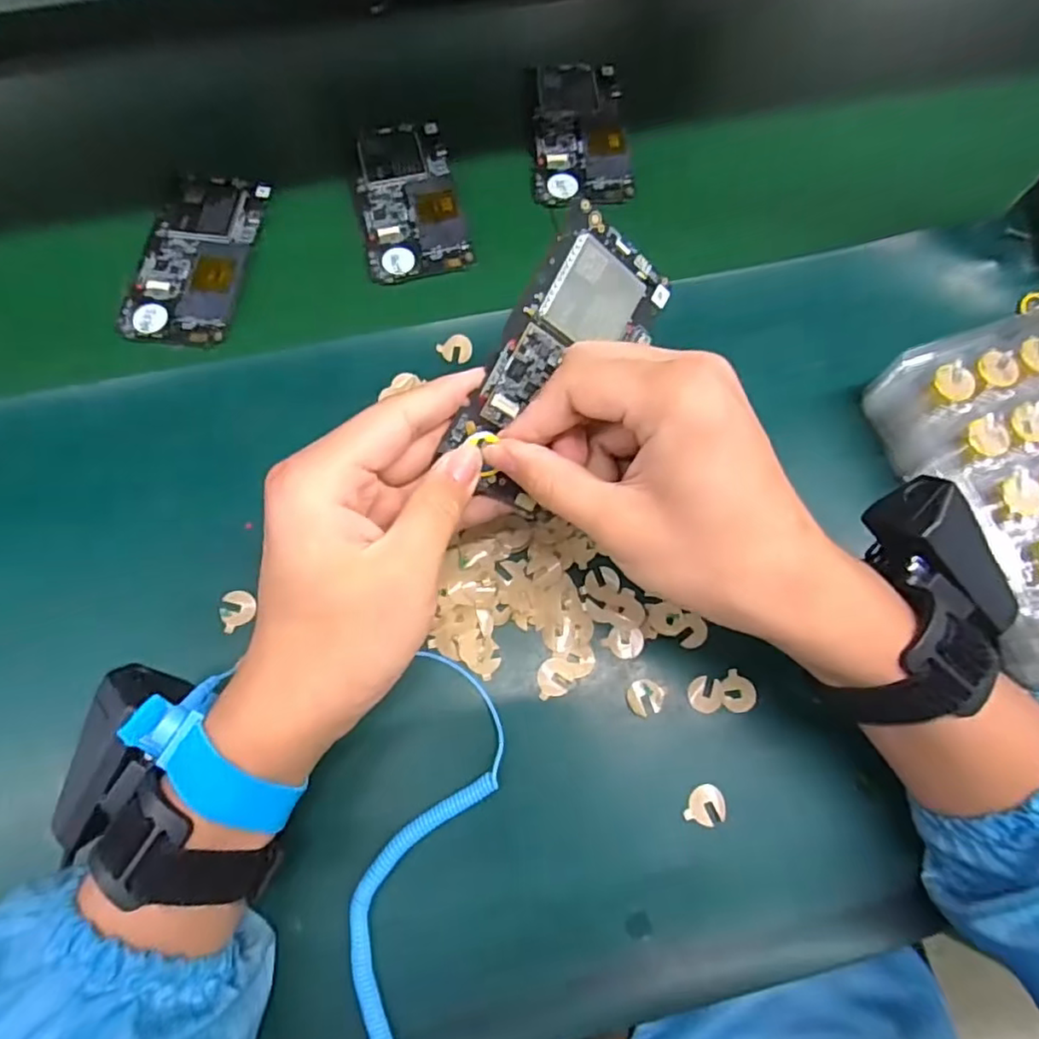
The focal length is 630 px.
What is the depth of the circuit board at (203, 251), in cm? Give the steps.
Edges: (221, 177), (166, 343)
Real size ≈ 10.9 cm
Size in pixels = √((221 - 166)² + (343 - 177)²) = 175 px
Depth = focal length × real size / size in pixels = 630 × 10.9 / 175 = 39.2 cm
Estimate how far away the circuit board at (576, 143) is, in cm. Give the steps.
Edges: (583, 63), (583, 198)
Real size ≈ 9.3 cm
Size in pixels = 198 - 63 = 135 px
Depth = focal length × real size / size in pixels = 630 × 9.3 / 135 = 43.4 cm
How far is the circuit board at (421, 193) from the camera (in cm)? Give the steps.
Edges: (391, 126), (424, 277)
Real size ≈ 10.1 cm
Size in pixels = √((424 - 391)² + (277 - 126)²) = 155 px
Depth = focal length × real size / size in pixels = 630 × 10.1 / 155 = 41.1 cm
